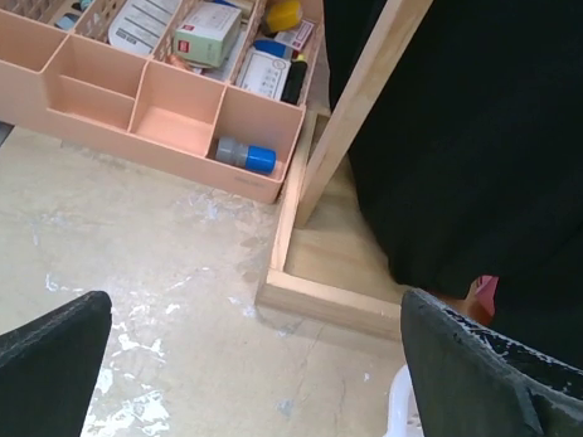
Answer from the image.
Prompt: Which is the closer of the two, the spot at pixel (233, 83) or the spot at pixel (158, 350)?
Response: I'd say the spot at pixel (158, 350).

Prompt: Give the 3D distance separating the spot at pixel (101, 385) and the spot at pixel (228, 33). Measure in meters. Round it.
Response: 0.40m or so.

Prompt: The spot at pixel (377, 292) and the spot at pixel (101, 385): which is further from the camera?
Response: My answer is the spot at pixel (377, 292).

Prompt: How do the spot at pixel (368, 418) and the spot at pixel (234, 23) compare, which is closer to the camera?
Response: The closer one is the spot at pixel (368, 418).

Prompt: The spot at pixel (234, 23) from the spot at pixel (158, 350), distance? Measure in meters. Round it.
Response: Somewhere around 0.39m.

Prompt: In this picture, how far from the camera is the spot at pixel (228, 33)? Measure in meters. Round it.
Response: 0.57m, roughly.

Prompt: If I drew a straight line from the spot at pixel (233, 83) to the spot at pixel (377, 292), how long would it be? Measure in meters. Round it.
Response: Roughly 0.28m in a straight line.

